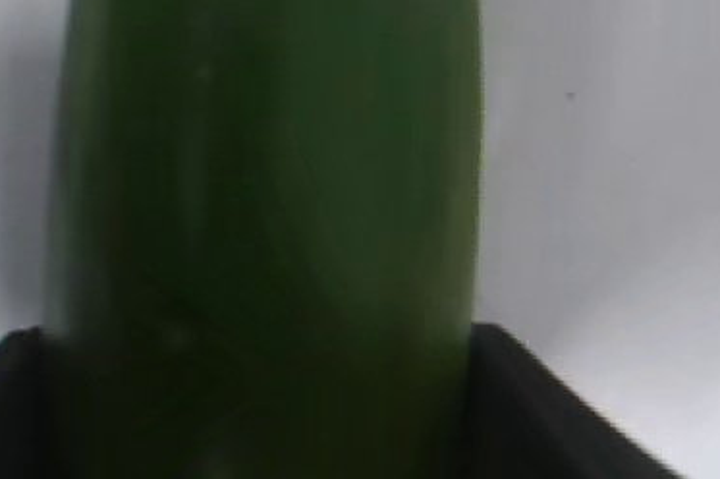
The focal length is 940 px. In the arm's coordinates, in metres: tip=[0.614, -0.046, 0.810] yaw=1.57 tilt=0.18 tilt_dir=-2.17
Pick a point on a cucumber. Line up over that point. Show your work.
Cucumber: pixel (263, 252)
Spot straight below the gripper: (250, 395)
Error right in the picture ~ 0.004 m
Error up in the picture ~ 0.029 m
Picture right, in the arm's axes = (cos(yaw), sin(yaw)) = (cos(1.57), sin(1.57)) = (0.001, 1.000)
Picture up, in the arm's axes = (-sin(yaw), cos(yaw)) = (-1.000, 0.001)
Move = error right * picture right + error up * picture up = 0.004 * (0.001, 1.000) + 0.029 * (-1.000, 0.001) = (-0.029, 0.004) m
Goal = tip + move = (0.614, -0.046) + (-0.029, 0.004) = (0.585, -0.042) m
Distance to move = sqrt((-0.029)**2 + 0.004**2) = 0.029 m
Lined up before moving (within 0.02 m)? 0.029 >= 0.02, so no
